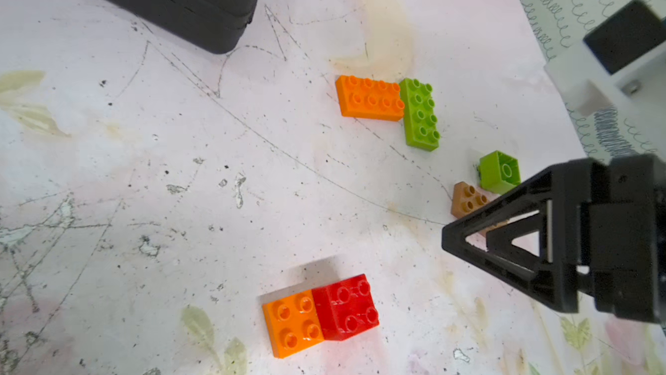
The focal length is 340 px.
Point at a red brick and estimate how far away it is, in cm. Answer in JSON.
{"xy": [344, 307], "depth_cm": 20.6}
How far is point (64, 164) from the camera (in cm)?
18.7
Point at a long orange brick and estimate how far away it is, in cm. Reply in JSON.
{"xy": [369, 97], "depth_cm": 28.7}
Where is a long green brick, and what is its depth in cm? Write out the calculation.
Position in the image: (420, 114)
Endpoints: (415, 79), (424, 150)
Apparent size = √((424 - 415)² + (150 - 79)²) = 72 px
Physical size ≈ 6.4 cm
Depth = focal length · physical size / apparent size = 340 · 6.4 / 72 = 30.2 cm
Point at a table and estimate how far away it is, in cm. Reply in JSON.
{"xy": [76, 186], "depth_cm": 18.6}
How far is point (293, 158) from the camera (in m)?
0.253
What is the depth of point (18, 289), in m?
0.164
